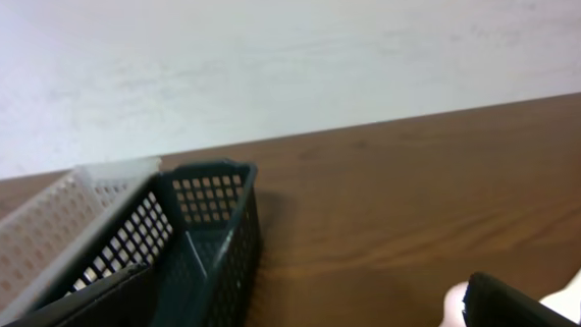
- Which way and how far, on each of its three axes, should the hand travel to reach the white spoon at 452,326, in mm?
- About 110 mm right, 140 mm down and 110 mm forward.
